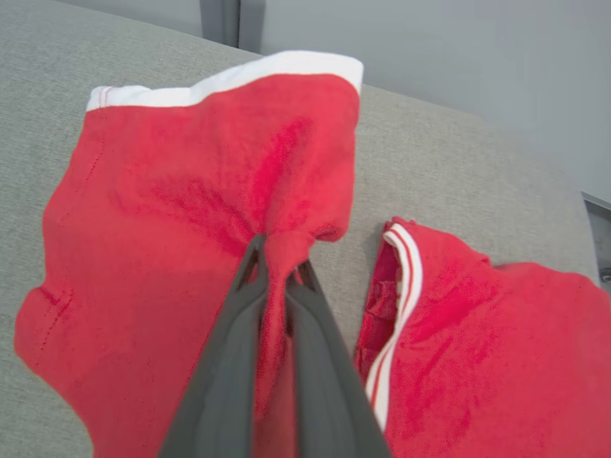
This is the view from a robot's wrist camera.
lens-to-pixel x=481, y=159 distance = 0.298 m
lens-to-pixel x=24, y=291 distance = 0.169 m
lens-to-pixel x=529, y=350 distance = 0.211 m
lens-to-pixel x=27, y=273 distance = 0.172 m
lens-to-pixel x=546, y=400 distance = 0.207 m
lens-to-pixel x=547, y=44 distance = 0.461 m
